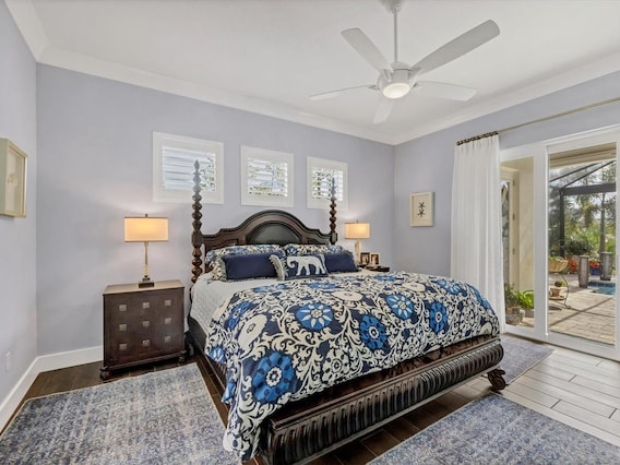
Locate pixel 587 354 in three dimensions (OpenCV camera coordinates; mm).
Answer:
(2917, 1277, 3179)

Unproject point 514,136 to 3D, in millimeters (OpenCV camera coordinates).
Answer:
(2559, -1192, 3798)

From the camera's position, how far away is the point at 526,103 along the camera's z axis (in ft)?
12.0

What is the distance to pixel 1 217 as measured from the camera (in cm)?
214

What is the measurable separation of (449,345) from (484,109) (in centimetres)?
334

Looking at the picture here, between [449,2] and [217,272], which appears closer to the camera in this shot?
[449,2]

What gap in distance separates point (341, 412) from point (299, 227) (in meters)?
2.83

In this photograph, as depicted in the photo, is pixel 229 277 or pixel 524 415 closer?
pixel 524 415

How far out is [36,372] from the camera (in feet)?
9.16

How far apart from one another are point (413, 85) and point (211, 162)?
2.44 metres

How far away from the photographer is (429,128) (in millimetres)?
4781

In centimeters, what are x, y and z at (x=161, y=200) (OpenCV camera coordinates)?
(-165, -36, 343)

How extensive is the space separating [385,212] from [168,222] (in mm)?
3463

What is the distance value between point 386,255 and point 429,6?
12.2 feet

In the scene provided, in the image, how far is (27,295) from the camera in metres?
2.65

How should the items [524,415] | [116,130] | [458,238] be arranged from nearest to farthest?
1. [524,415]
2. [116,130]
3. [458,238]

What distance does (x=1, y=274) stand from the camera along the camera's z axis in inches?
83.8

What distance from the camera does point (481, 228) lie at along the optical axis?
3994mm

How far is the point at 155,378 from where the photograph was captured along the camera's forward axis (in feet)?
8.82

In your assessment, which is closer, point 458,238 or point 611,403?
point 611,403

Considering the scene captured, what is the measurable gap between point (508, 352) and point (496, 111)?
2956mm

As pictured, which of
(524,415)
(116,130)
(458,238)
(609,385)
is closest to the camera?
(524,415)

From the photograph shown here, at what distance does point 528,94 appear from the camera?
3618 millimetres
